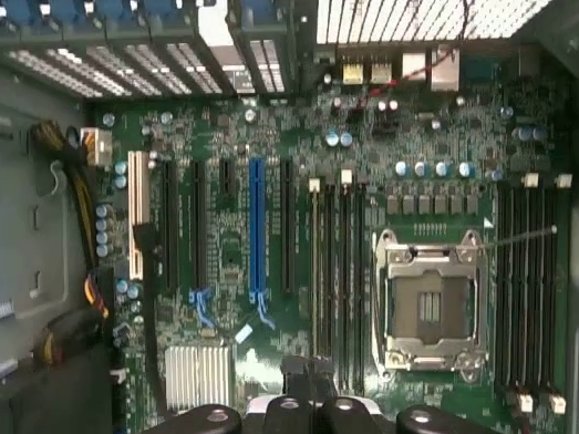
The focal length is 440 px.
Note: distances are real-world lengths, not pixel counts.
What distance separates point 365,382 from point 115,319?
0.18 meters

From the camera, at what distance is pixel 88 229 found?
29.8 centimetres

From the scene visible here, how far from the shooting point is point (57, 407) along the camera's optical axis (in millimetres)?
224

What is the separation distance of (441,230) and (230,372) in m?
0.17

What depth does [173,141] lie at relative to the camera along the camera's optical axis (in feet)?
1.00

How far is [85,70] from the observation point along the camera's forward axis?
23.9 cm

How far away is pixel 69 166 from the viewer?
27.5cm

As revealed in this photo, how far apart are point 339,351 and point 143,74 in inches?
8.47

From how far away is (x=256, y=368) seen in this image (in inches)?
11.90

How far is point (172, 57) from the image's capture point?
0.22m

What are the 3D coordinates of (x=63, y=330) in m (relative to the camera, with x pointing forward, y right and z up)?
(0.240, -0.127, -0.064)

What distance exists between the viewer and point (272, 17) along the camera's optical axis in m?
0.19

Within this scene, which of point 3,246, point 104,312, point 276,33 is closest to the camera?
point 276,33

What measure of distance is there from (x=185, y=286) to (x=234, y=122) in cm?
11.9

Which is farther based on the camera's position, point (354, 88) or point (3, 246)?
point (354, 88)

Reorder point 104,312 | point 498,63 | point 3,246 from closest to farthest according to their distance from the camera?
point 3,246
point 104,312
point 498,63

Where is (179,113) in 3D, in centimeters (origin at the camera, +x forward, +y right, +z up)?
(30.3, -7.6, 7.2)

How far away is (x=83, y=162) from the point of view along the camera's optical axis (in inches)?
10.32

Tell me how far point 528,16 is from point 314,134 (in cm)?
13.7

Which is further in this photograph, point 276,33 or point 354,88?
point 354,88

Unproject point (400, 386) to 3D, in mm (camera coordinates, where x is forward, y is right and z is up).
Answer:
(297, 76, -117)

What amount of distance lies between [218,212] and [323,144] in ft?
0.28
